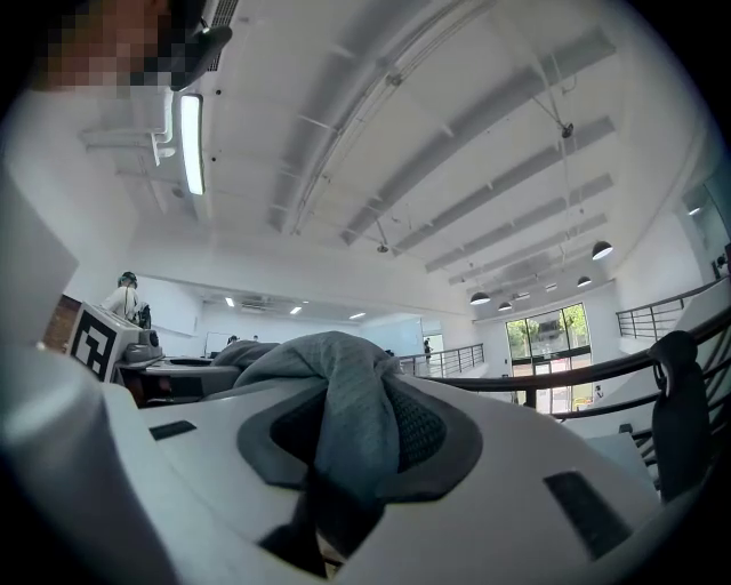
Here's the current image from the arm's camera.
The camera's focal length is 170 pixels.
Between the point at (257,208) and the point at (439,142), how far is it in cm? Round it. 297
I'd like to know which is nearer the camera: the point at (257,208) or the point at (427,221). point at (257,208)
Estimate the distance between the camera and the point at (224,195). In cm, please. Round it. 208
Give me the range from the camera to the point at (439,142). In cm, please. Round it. 177
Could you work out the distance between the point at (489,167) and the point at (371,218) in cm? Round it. 224
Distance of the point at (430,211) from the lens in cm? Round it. 317
